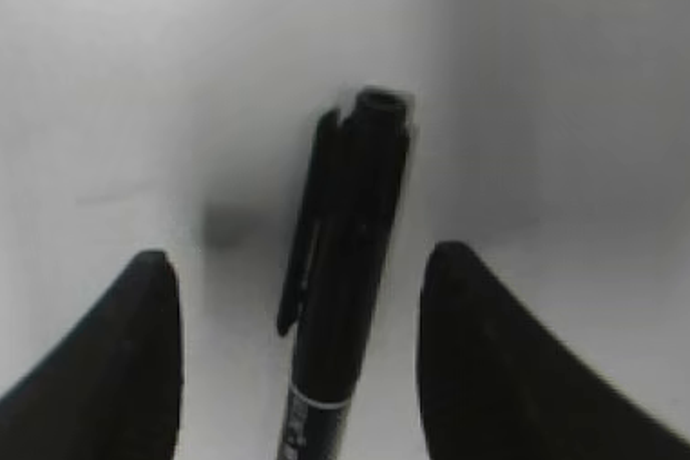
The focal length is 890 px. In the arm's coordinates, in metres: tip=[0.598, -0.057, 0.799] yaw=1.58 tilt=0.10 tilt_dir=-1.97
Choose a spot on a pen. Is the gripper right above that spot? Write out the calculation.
Pen: at (341, 312)
Going straight down, the gripper lands at: (307, 282)
Error right in the picture ≈ 0.005 m
Error up in the picture ≈ -0.004 m
Picture right, in the arm's axes = (cos(yaw), sin(yaw)) = (cos(1.58), sin(1.58)) = (-0.009, 1.000)
Picture up, in the arm's axes = (-sin(yaw), cos(yaw)) = (-1.000, -0.009)
Move = error right × picture right + error up × picture up = 0.005 × (-0.009, 1.000) + (-0.004) × (-1.000, -0.009) = (0.004, 0.005) m
New position = tip + move = (0.598, -0.057) + (0.004, 0.005) = (0.602, -0.052) m
Length of the move = √(0.004² + 0.005²) = 0.006 m
Lined up (within 0.02 m)? 0.006 < 0.02, so yes
